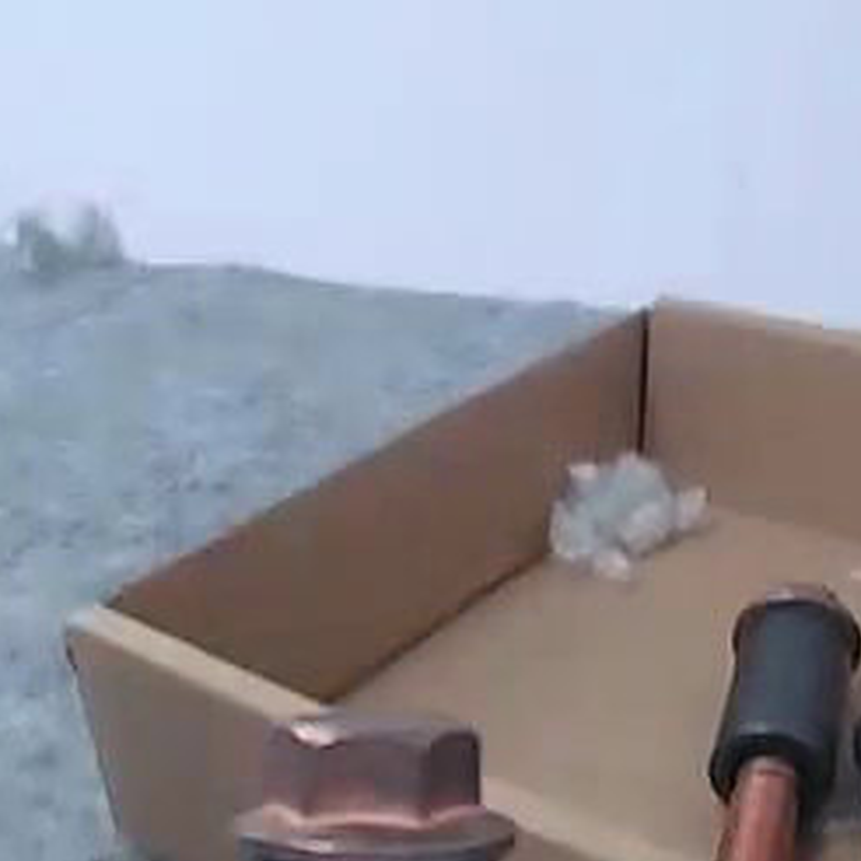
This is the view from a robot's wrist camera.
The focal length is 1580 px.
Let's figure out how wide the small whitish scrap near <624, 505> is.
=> 0.8 inches
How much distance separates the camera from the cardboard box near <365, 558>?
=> 10.1 inches
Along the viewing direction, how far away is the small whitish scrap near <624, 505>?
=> 11.4 inches
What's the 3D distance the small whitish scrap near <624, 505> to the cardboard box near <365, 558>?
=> 2.3 inches
